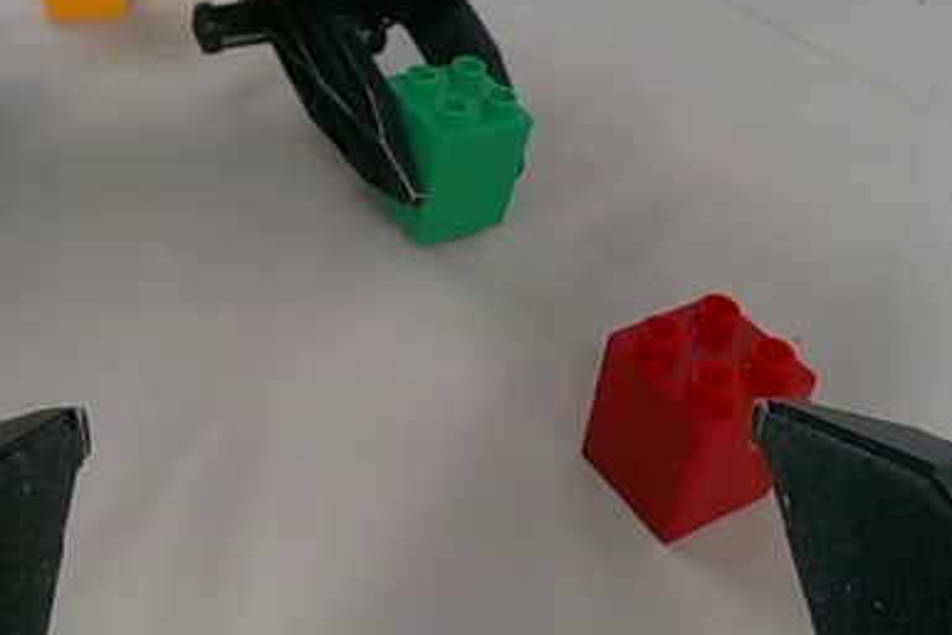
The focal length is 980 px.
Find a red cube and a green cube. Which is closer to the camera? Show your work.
Red cube: at (683, 374), depth ≈ 21.2 cm
Green cube: at (471, 124), depth ≈ 28.1 cm
Comparison: 21.2 < 28.1
Closer: red cube
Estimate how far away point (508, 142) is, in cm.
28.7
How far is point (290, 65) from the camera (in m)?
0.313
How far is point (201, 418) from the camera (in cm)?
26.2
